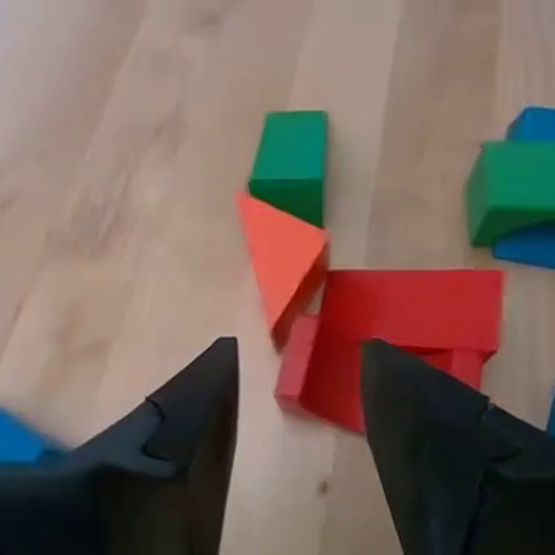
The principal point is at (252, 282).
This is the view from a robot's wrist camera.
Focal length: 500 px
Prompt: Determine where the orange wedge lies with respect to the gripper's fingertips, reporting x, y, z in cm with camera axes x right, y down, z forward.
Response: (0.0, -2.9, 6.7)

